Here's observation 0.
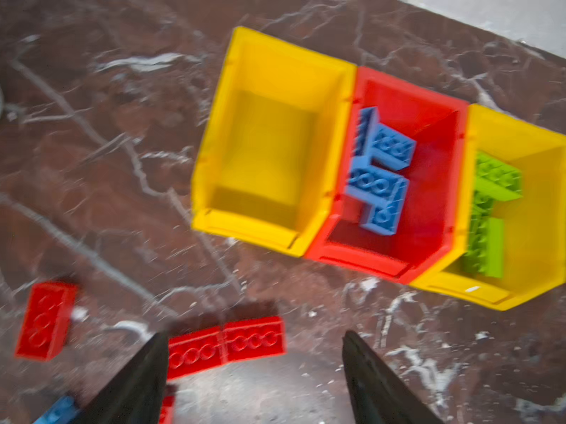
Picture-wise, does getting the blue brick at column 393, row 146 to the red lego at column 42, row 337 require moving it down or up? Down.
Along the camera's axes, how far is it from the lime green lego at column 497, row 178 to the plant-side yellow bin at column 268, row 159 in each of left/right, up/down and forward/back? Left: 25.7 centimeters, up: 2.4 centimeters and forward: 2.1 centimeters.
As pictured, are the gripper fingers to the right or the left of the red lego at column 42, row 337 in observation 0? Right.
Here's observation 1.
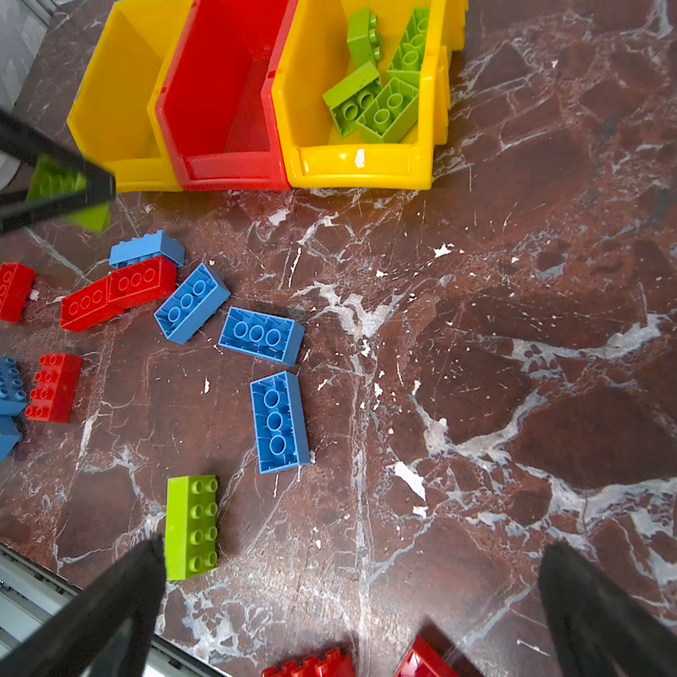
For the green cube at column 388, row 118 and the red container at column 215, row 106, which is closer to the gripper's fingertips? The green cube.
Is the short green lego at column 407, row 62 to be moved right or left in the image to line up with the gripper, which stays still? Left.
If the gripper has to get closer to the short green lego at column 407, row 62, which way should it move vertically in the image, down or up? Up.
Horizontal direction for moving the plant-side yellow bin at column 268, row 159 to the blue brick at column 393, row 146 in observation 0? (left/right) Right.
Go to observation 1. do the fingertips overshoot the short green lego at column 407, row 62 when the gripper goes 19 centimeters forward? No.
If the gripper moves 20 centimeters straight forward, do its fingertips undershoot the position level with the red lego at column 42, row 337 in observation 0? No.
